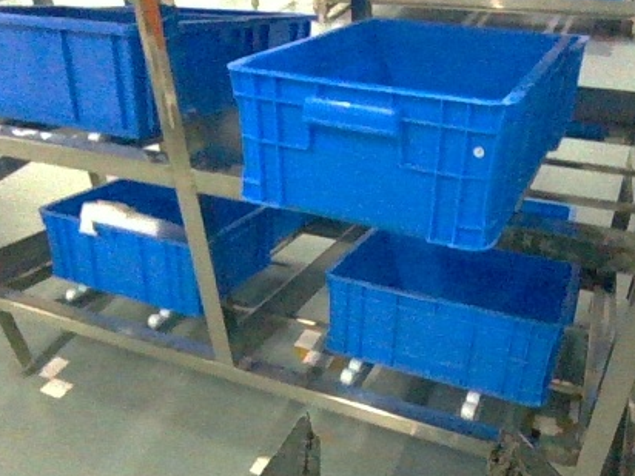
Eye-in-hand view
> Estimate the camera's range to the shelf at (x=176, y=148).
about 91.3 centimetres
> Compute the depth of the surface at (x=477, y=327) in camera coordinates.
about 100.5 centimetres
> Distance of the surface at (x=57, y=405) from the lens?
about 145.0 centimetres
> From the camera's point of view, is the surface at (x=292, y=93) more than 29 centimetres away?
yes
